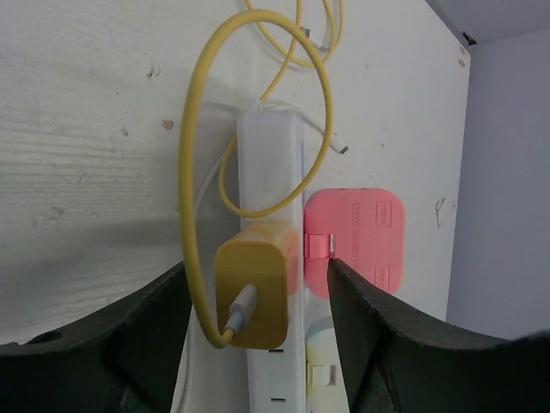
Query: tool tip to the yellow plug, distance please
(Unit: cm)
Result: 3.6
